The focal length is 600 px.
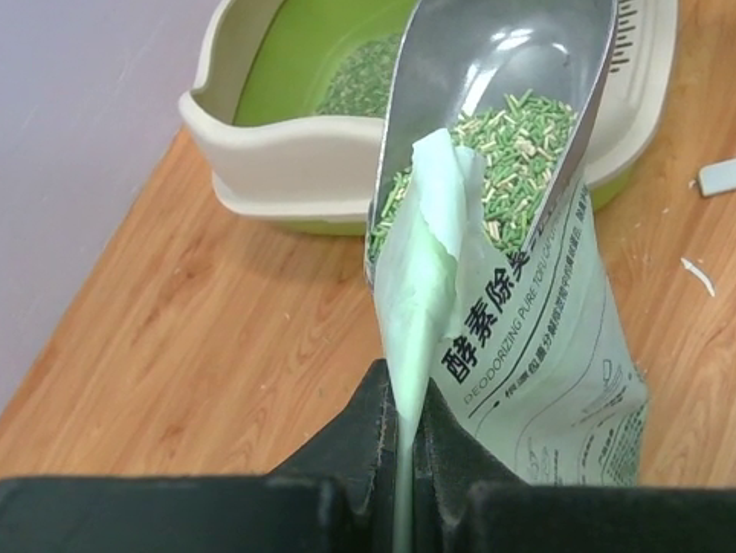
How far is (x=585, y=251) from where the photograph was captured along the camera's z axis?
0.696 feet

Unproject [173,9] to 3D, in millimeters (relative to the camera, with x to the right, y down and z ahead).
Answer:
(-216, -297, 693)

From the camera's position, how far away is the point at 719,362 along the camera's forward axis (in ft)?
1.141

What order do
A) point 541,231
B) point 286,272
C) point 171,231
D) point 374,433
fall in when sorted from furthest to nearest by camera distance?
point 171,231
point 286,272
point 541,231
point 374,433

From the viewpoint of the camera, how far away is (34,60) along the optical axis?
60.1 cm

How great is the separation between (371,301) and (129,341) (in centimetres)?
27.6

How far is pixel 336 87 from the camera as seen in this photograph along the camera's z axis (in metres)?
0.616

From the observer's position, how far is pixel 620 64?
365 mm

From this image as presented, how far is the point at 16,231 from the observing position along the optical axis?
627mm

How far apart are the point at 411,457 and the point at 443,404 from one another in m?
0.027

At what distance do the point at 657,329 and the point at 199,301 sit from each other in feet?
1.354

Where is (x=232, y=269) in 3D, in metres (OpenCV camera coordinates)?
(-0.130, -0.006, 0.588)

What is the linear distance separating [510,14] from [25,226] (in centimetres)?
57.1

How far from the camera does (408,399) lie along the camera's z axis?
4.42 inches

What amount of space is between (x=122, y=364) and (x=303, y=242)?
223 mm

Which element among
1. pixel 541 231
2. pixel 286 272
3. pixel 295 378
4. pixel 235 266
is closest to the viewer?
pixel 541 231

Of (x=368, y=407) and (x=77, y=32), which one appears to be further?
(x=77, y=32)

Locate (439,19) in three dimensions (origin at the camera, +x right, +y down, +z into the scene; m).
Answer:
(0.028, -0.099, 0.234)

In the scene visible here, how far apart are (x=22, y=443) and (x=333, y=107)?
466 mm

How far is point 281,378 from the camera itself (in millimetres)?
503

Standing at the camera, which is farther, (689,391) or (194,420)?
(194,420)

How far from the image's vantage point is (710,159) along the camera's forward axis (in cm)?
40.7

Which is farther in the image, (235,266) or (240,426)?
(235,266)
